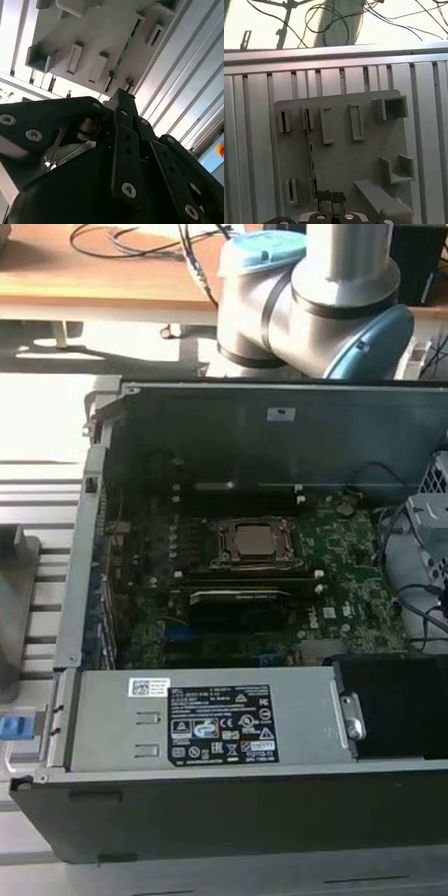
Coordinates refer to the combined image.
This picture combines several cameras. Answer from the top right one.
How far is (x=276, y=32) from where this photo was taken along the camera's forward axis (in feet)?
3.901

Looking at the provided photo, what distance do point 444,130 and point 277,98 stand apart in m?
0.284

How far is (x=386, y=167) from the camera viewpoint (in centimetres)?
33.9

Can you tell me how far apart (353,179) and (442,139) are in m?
0.167

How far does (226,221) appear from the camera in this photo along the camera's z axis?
0.340 m

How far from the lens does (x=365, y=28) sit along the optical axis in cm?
125.2

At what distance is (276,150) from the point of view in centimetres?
35.5

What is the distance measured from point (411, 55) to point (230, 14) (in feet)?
3.671

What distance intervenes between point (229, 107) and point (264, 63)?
0.304 ft

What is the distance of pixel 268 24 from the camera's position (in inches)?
46.59

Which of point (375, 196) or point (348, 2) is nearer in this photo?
point (375, 196)

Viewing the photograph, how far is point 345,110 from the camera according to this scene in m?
0.362

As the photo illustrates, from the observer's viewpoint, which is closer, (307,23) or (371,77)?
(371,77)

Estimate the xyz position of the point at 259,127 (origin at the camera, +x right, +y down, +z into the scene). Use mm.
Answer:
(-124, 25, 353)

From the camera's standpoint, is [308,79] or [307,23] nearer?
[308,79]

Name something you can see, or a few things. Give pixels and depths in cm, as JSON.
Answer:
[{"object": "grey holder plate", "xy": [362, 165], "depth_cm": 36.3}]

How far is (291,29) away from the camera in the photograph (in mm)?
1199

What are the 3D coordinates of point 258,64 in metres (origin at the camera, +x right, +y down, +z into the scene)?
(-0.128, -0.078, 0.358)
